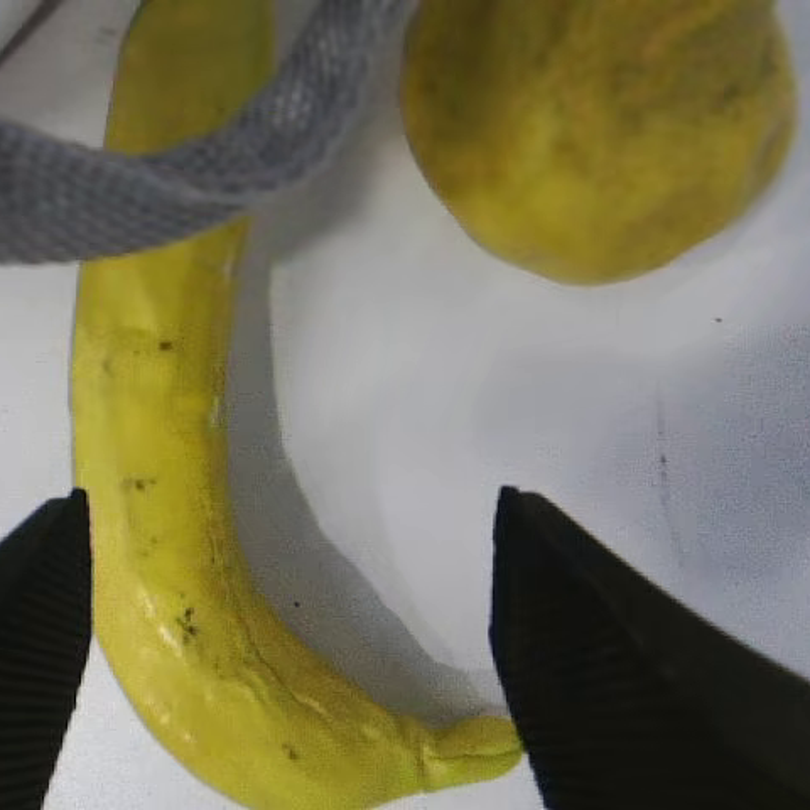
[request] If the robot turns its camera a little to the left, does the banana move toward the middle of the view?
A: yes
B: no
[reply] A
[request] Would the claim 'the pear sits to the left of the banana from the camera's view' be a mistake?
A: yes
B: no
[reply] A
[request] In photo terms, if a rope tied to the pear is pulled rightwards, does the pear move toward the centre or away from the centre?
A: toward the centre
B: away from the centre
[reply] B
